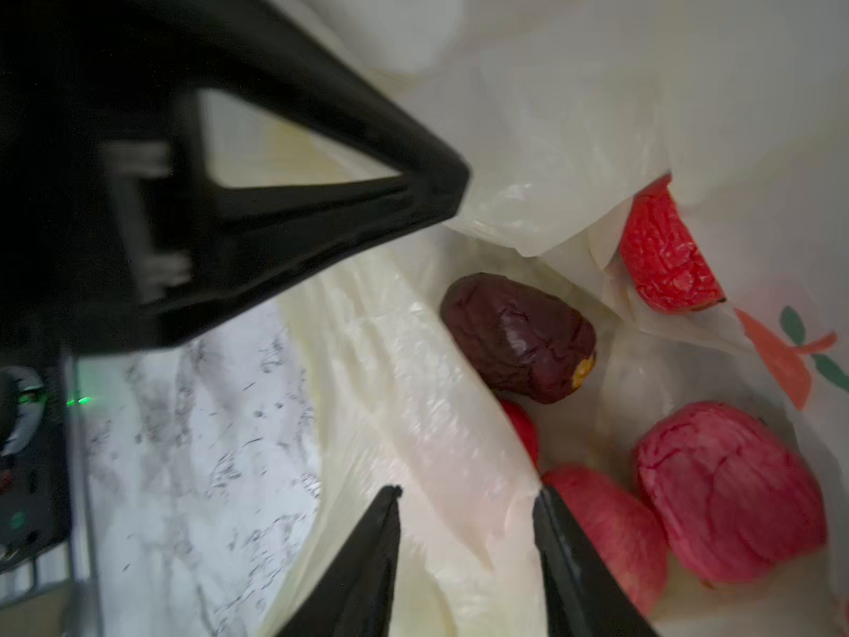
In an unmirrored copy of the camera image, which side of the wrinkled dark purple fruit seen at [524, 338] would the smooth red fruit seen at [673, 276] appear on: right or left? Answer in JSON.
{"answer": "right"}
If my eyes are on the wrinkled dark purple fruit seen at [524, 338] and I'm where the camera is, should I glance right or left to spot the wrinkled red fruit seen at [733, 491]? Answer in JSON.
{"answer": "right"}
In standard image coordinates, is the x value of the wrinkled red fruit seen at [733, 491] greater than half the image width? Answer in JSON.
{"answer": "yes"}
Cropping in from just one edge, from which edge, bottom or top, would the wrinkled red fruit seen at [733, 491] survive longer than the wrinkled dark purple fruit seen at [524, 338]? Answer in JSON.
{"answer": "top"}
